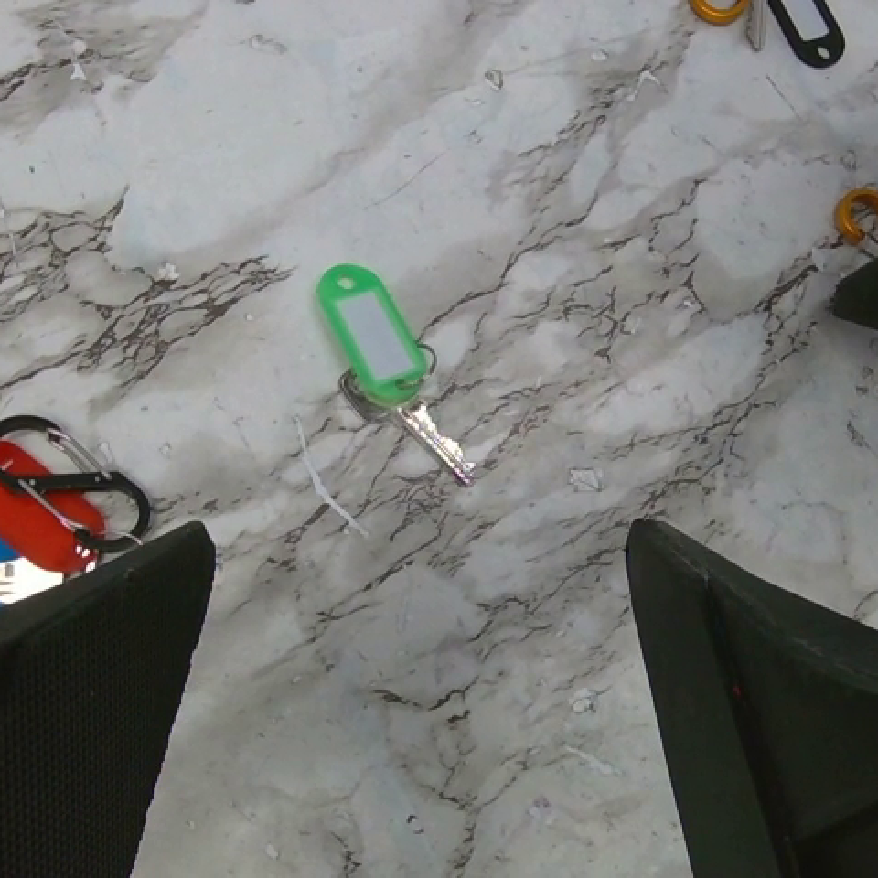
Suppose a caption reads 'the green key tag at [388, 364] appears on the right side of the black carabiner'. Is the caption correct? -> yes
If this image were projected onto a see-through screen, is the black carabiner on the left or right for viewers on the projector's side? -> left
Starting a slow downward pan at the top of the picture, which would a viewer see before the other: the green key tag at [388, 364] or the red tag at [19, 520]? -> the green key tag
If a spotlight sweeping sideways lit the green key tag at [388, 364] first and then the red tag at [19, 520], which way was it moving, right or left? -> left
